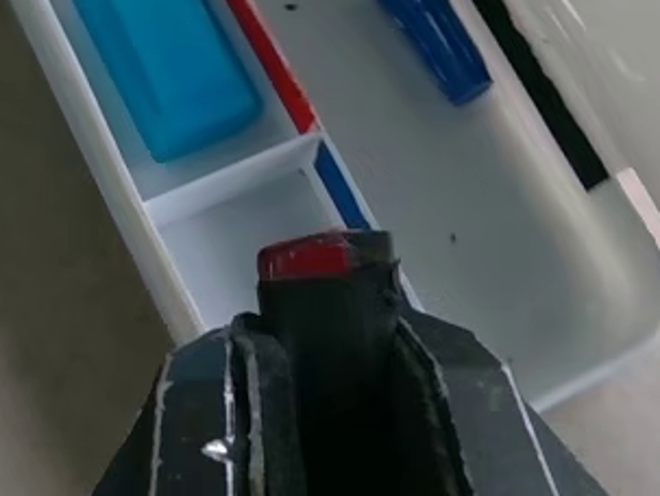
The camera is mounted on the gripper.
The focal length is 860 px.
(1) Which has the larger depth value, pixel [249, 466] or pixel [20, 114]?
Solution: Pixel [20, 114]
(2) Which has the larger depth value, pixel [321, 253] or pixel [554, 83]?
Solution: Pixel [554, 83]
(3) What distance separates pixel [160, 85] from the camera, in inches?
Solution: Approx. 6.1 inches
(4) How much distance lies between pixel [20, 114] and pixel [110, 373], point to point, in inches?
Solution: Approx. 2.1 inches
